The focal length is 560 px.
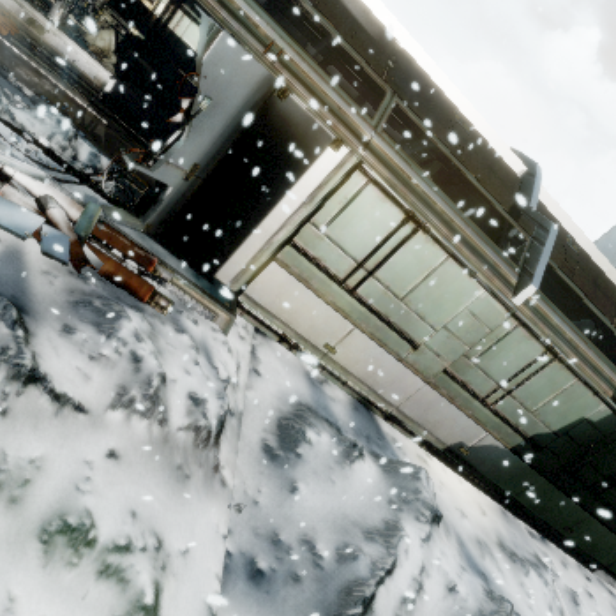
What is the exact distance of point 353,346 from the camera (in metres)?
9.53

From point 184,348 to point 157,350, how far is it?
65 cm

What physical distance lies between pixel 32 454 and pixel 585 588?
1212 cm

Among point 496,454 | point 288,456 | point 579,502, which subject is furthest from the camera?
point 579,502

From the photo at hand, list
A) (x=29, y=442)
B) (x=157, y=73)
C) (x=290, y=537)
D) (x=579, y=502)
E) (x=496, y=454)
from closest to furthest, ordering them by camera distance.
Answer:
(x=29, y=442)
(x=290, y=537)
(x=496, y=454)
(x=579, y=502)
(x=157, y=73)

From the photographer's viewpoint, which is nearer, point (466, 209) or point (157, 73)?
point (157, 73)

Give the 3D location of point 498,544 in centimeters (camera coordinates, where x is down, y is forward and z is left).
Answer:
(425, 1016, -334)

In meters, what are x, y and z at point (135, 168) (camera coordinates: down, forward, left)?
(-1.78, 7.27, 2.26)

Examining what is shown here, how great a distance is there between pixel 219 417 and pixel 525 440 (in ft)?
23.4

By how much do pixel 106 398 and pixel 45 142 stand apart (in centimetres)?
427

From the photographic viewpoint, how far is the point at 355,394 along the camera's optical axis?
10014mm

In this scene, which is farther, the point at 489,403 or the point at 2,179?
the point at 489,403

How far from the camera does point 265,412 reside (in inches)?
309

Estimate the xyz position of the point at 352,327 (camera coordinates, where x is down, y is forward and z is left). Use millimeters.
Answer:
(352, 9340, -667)

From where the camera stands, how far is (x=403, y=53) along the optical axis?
10212 mm

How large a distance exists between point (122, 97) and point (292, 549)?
11.1m

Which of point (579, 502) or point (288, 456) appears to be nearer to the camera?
point (288, 456)

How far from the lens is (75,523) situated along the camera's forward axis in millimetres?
4398

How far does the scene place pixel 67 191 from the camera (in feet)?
23.6

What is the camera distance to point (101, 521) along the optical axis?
15.1ft

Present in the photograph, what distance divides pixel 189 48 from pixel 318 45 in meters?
3.29

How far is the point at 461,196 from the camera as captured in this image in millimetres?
15821

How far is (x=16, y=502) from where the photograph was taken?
425 centimetres
